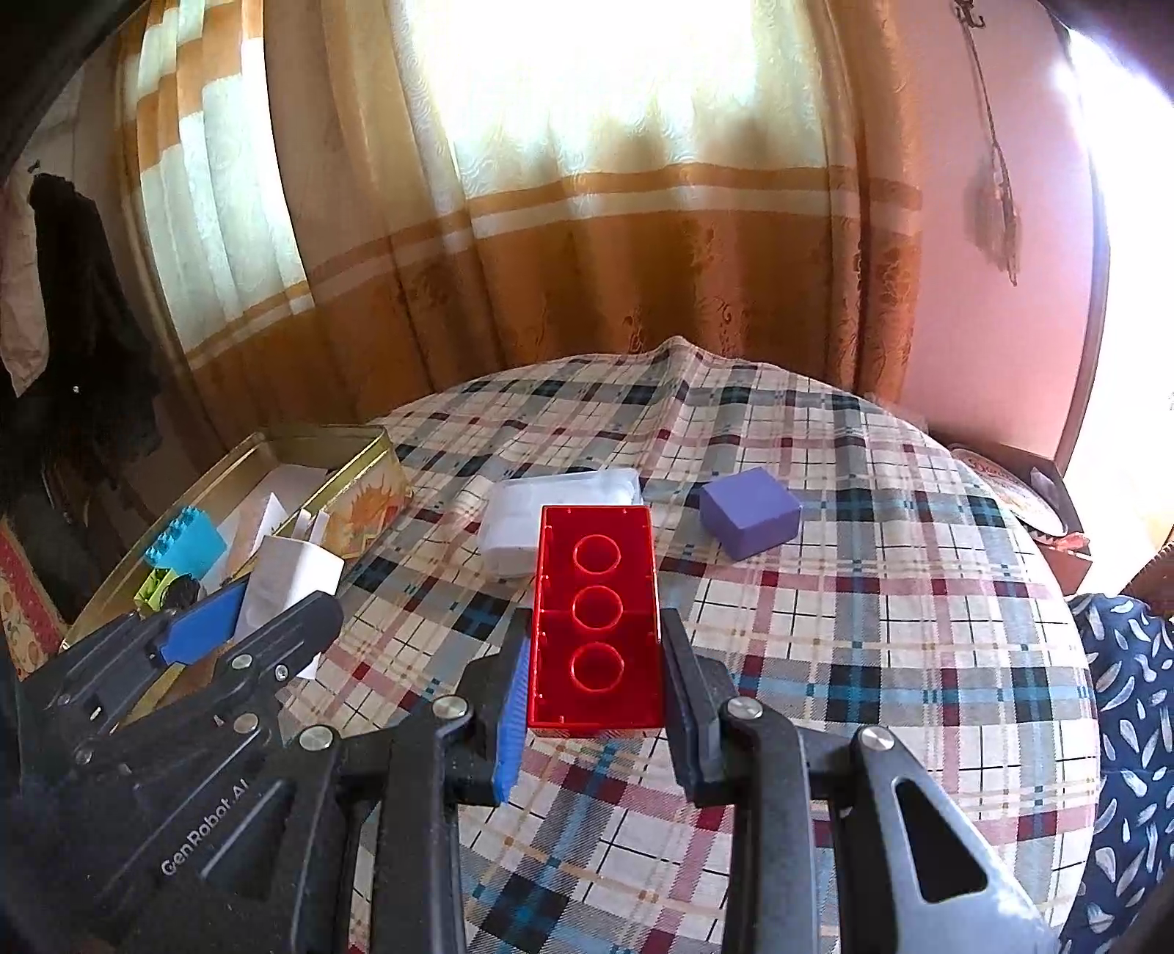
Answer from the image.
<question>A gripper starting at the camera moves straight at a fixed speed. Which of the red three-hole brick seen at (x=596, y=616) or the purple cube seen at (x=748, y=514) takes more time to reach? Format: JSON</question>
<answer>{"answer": "the purple cube"}</answer>
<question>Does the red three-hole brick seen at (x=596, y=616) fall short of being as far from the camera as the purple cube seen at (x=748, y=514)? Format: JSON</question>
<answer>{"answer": "yes"}</answer>
